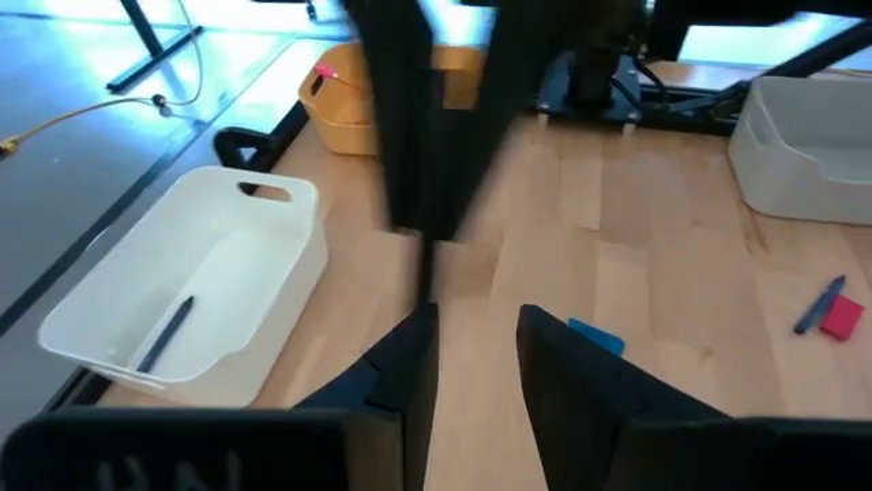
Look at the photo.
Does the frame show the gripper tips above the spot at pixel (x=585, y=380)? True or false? True.
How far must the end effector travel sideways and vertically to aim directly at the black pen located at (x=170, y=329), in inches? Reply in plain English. 10 inches left and 6 inches down in the gripper frame.
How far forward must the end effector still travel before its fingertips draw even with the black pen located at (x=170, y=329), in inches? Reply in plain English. I'd say 10 inches.
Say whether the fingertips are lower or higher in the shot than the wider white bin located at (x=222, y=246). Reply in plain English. The fingertips are lower in the shot.
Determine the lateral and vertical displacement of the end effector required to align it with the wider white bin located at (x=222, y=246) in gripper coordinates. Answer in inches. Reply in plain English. In the gripper's own frame, pointing the fingers straight at the wider white bin located at (x=222, y=246) calls for a shift of 9 inches left and 4 inches down.
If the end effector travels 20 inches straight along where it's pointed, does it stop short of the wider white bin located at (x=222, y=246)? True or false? False
